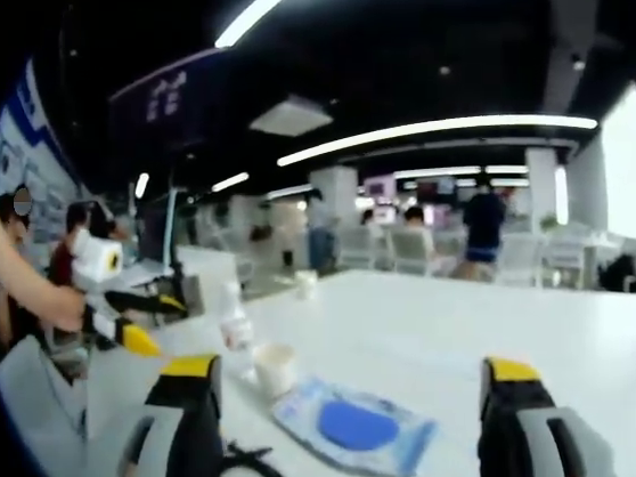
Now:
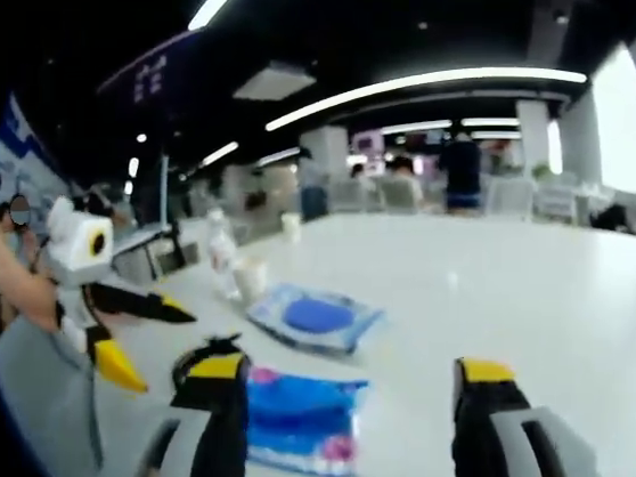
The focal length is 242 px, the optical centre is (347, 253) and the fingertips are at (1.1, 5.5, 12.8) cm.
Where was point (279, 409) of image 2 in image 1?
out of view
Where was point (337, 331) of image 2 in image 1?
[384, 448]
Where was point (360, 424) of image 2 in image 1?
out of view
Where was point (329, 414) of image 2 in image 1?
out of view
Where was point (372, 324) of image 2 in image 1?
[426, 443]
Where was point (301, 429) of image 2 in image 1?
out of view
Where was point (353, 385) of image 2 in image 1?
out of view
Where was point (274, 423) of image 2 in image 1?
out of view
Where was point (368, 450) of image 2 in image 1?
out of view
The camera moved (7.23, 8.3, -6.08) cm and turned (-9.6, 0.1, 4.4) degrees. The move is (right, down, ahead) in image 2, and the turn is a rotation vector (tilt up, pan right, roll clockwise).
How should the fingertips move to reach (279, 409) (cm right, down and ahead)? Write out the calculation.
In image 1: out of view, so can't triangulate
Depth ≈ 17.9 cm
Right of the camera ≈ -6.1 cm
Down from the camera ≈ 14.0 cm
From the fingertips = (right, down, depth) − fingertips = (-6.1, 14.0, 17.9) − (1.1, 5.5, 12.8) = (-7.2, 8.5, 5.1) cm
If I closed now, would that point be between the fingertips? no
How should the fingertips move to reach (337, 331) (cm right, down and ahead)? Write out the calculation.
In image 1: (384, 448)
Lens distortion: too large to triangulate
Depth ≈ 30.5 cm
Right of the camera ≈ -1.3 cm
Down from the camera ≈ 10.2 cm
From the fingertips = (right, down, depth) − fingertips = (-1.3, 10.2, 30.5) − (1.1, 5.5, 12.8) = (-2.4, 4.7, 17.7) cm
If I closed now, would that point be between the fingertips? no
